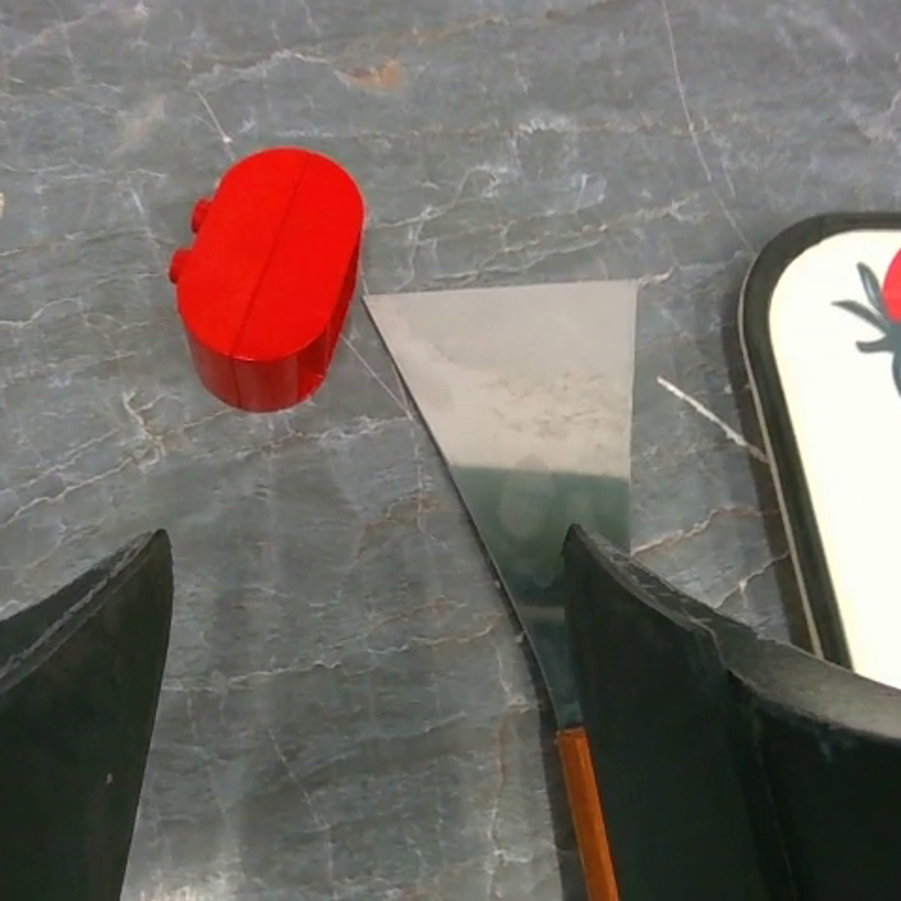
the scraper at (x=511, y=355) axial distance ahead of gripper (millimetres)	89
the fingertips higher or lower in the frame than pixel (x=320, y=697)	higher
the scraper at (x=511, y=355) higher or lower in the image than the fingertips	higher
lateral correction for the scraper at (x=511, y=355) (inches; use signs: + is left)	-1.5
